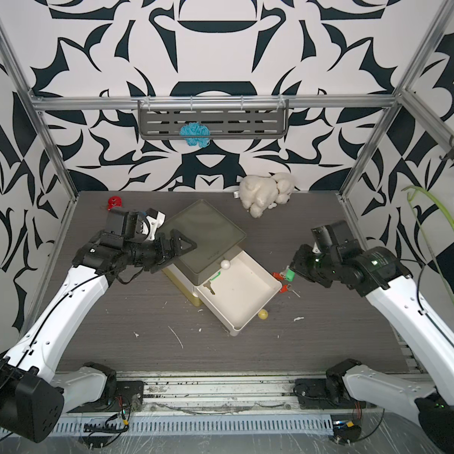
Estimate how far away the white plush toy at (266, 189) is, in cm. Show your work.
Opposite edges: (241, 203), (291, 175)
Actual size ≈ 23.0 cm
Apparent size = √((291 - 241)² + (203 - 175)²) = 57 px
Focal length ≈ 290 px
Depth = focal length · actual size / apparent size = 290 · 23.0 / 57 = 117.0 cm
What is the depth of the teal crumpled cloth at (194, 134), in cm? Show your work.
Opposite edges: (179, 134), (210, 134)
Actual size ≈ 10.0 cm
Apparent size = 210 - 179 = 31 px
Depth = focal length · actual size / apparent size = 290 · 10.0 / 31 = 93.5 cm
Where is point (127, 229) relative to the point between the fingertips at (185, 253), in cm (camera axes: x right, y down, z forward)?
-11.5, -6.6, -14.1
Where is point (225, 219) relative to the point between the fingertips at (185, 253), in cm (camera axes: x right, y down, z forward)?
11.4, -8.9, 13.4
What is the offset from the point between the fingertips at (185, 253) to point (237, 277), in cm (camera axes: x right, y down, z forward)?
15.3, 9.4, 15.9
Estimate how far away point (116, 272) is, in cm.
55.2
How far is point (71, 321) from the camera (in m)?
0.454
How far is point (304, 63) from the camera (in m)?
0.871
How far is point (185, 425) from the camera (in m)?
0.715
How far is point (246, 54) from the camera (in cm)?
84.9
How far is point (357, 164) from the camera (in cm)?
114.6
